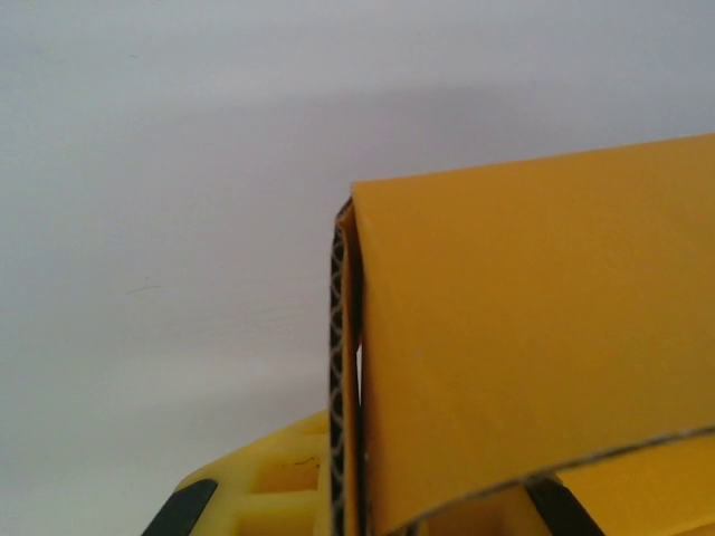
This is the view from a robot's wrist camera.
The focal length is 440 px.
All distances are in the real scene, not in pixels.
[request] dist the spot at <133, 409> to the spot at <72, 271>?
[reply] about 3.5in
[request] How much more depth does the spot at <198, 121> have than the spot at <133, 409>?
[reply] about 2.7in
[request] What's the camera's distance to the spot at <72, 271>?
[reply] about 9.9in
[request] Tell me the distance from the viewpoint to the spot at <535, 370>.
[reply] about 2.5in
[request] Please report the distance between the lens and the spot at <232, 134>.
[reply] about 11.7in
[request] Tell me how far it is between the spot at <232, 134> and the spot at <535, 370>.
[reply] about 10.9in
[request] For this image, determine the depth of the spot at <523, 92>.
[reply] about 13.2in
[request] So how far away from us is the spot at <308, 78> in this picture?
[reply] about 12.6in
